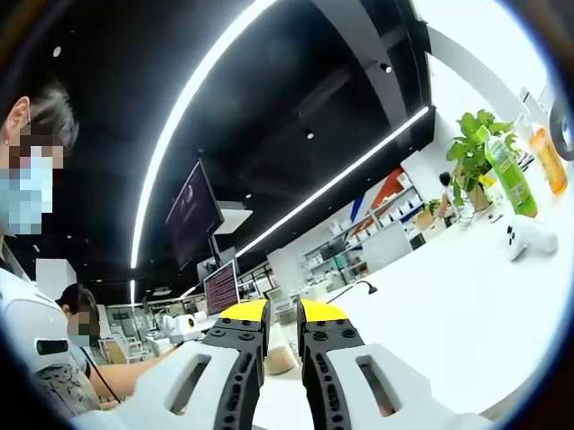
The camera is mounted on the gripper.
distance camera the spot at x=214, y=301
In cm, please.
86 cm
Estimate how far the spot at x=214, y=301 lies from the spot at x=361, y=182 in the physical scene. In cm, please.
482 cm
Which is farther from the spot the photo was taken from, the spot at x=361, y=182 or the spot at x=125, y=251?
The spot at x=361, y=182
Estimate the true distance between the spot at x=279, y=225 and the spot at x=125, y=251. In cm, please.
392 cm
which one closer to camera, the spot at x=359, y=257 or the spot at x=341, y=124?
The spot at x=341, y=124
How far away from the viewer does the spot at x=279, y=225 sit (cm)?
482 cm
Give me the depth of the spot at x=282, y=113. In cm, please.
231 cm
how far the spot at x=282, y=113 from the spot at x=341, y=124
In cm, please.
114 cm
